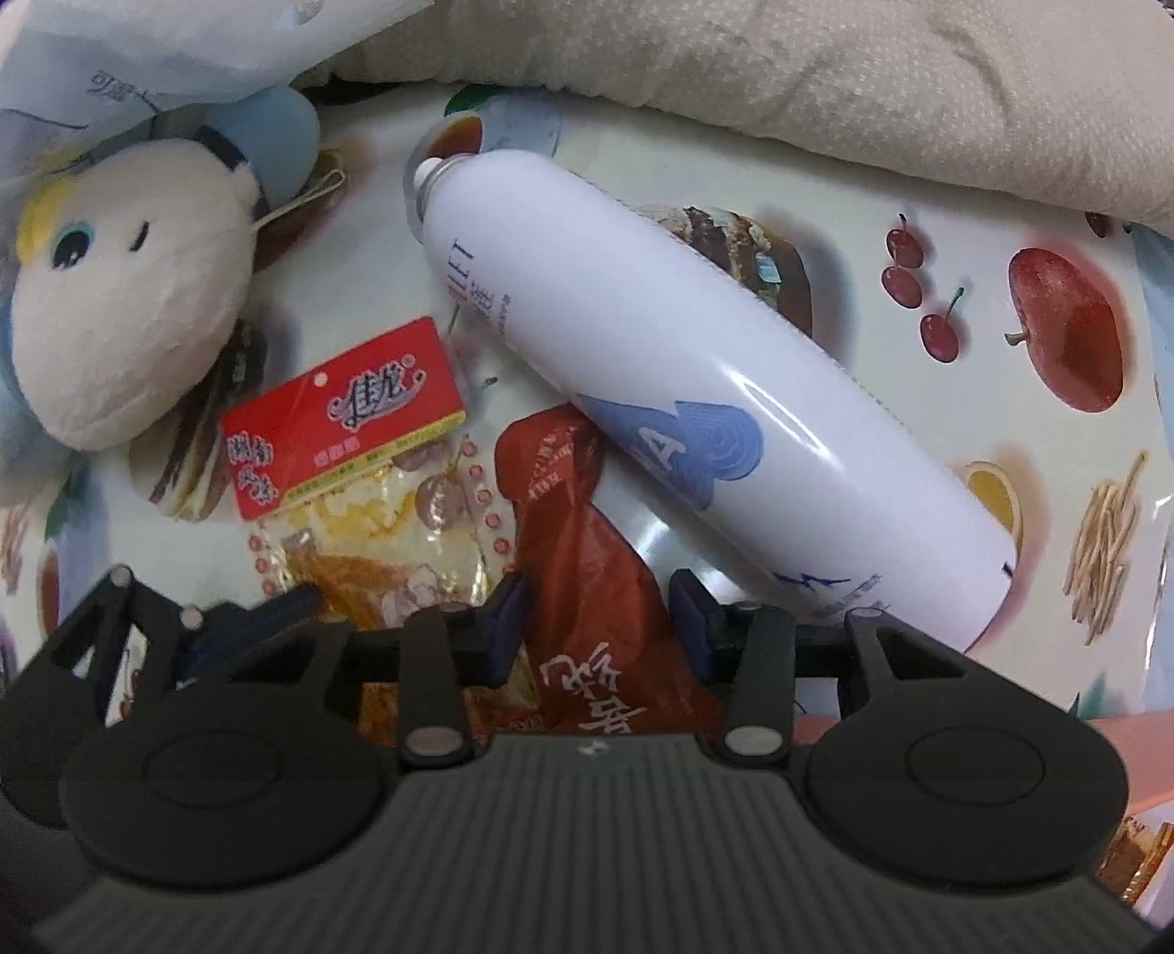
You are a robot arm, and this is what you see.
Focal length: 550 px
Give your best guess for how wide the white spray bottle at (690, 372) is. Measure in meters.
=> Probably around 0.048 m.
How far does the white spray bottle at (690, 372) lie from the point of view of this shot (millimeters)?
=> Around 119 mm.
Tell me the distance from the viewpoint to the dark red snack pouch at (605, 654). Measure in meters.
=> 0.120 m or so.
